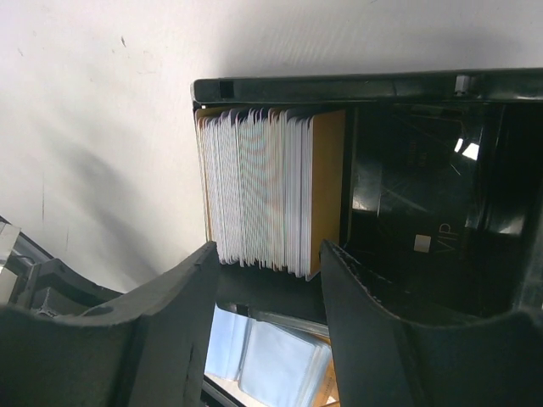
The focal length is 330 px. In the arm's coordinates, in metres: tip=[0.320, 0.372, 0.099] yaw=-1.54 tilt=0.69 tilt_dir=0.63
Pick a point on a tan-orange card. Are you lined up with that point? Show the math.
Tan-orange card: pixel (327, 186)
Where the gripper would land if lowered straight down: (290, 227)
Gap right in the image: about 0.013 m
Gap up in the image: about 0.019 m
Image right, in the arm's axes = (cos(yaw), sin(yaw)) = (cos(-1.54), sin(-1.54)) = (0.031, -1.000)
Image up, in the arm's axes = (-sin(yaw), cos(yaw)) = (1.000, 0.031)
Move = gap right * image right + gap up * image up = 0.013 * (0.031, -1.000) + 0.019 * (1.000, 0.031) = (0.019, -0.012) m
Goal = tip + move = (0.320, 0.372) + (0.019, -0.012) = (0.339, 0.360) m
Distance to move = sqrt(0.019^2 + (-0.012)^2) = 0.022 m
Lined up (within 0.02 m)? 0.022 >= 0.02, so no
